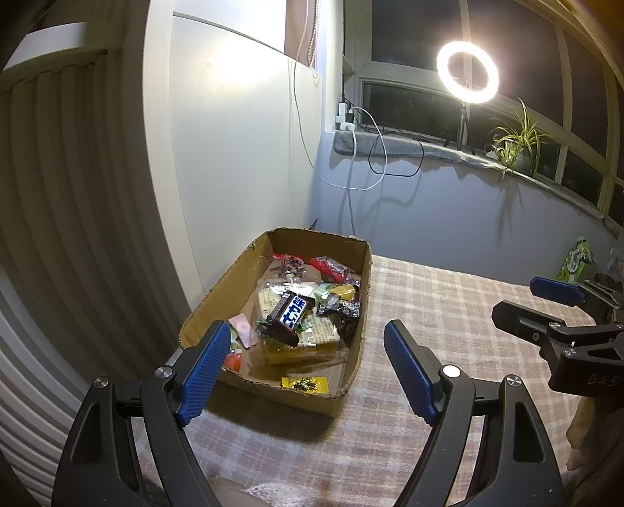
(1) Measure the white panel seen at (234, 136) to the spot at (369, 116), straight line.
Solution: about 116.1 cm
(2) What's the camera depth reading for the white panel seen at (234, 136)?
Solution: about 29.7 cm
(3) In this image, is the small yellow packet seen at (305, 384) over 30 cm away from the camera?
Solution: no
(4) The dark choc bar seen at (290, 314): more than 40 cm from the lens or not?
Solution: no
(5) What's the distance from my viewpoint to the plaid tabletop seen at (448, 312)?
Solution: about 30.1 cm
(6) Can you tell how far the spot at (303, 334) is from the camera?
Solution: about 23.1 cm
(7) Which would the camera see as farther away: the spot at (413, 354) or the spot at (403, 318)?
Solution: the spot at (403, 318)
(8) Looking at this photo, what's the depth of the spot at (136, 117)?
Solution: about 14.8 cm
